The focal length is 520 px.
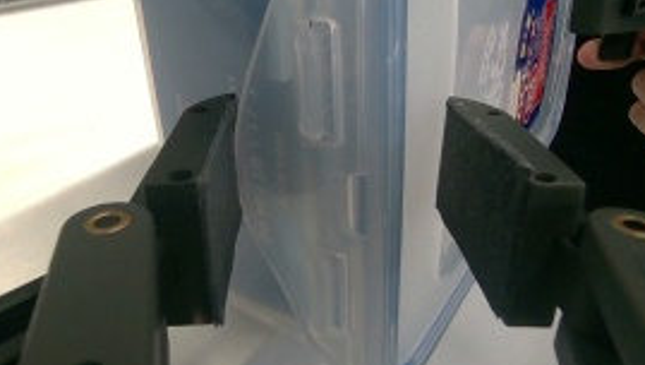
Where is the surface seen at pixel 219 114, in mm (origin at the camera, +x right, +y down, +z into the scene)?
(-22, -14, 107)

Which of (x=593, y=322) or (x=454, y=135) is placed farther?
(x=454, y=135)

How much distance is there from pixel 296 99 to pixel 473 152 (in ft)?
0.142

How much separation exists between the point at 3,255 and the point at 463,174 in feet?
1.012

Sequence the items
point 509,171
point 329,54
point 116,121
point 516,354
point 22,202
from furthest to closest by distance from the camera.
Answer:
point 516,354, point 116,121, point 22,202, point 329,54, point 509,171

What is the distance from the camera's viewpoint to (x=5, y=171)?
0.349 metres

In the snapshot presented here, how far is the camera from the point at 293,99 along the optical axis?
0.401 ft

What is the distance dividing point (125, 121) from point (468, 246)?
0.375 metres

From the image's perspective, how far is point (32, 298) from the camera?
73 mm

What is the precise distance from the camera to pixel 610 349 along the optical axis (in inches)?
2.87

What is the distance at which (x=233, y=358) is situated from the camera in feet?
1.137

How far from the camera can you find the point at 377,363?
0.521 ft

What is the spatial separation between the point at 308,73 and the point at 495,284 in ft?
0.193

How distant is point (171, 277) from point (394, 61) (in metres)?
0.060

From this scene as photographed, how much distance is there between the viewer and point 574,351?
0.077 meters

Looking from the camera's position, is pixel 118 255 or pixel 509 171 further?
pixel 509 171

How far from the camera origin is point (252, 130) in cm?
13.5

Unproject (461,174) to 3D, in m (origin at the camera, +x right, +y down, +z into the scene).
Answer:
(0.028, -0.002, 0.107)

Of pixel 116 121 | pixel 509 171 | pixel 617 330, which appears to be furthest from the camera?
pixel 116 121

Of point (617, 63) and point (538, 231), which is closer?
point (538, 231)

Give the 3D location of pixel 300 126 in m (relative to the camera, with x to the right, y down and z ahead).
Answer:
(-0.005, -0.014, 0.124)

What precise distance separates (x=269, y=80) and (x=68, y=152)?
1.015 ft

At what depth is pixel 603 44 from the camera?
259 millimetres
